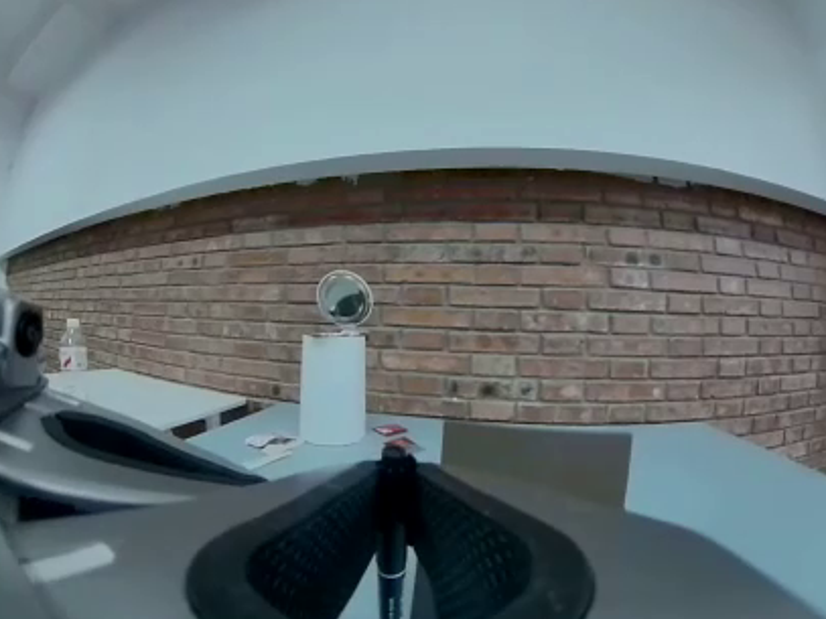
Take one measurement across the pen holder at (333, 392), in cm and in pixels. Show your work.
Physical size ≈ 12.3 cm
Edge pixels: (301, 389), (364, 389)
Apparent size = 364 - 301 = 63 px
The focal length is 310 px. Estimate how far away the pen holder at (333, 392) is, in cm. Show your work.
Distance = focal length · physical size / apparent size = 310 · 12.3 / 63 = 60.5 cm
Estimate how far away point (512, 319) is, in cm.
73.8
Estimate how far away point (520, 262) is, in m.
0.738
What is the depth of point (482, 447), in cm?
23.7
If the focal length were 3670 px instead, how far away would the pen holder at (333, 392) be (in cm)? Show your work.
Distance = focal length · physical size / apparent size = 3670 · 12.3 / 63 = 716.5 cm
